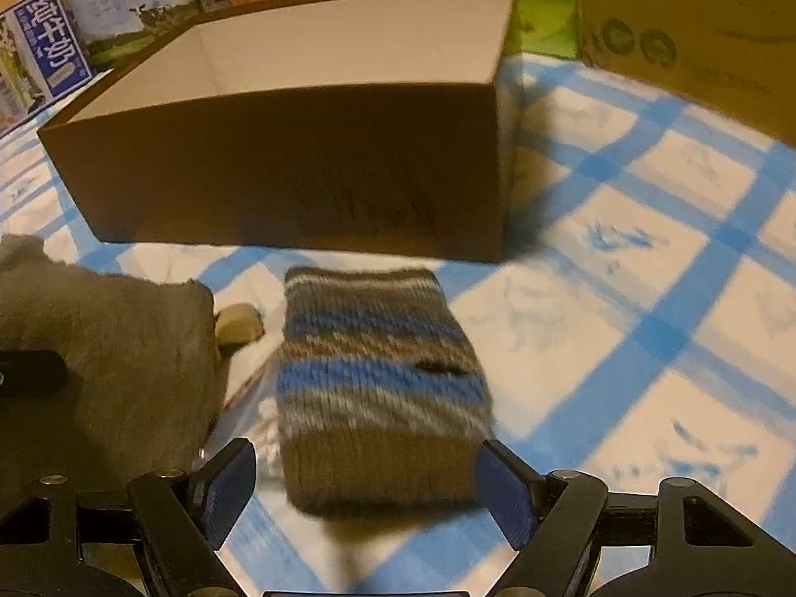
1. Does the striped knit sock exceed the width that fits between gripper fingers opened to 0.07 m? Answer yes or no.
Yes.
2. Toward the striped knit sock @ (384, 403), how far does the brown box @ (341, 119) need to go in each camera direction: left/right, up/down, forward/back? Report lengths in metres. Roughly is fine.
Right by 0.02 m, then down by 0.14 m, then back by 0.05 m.
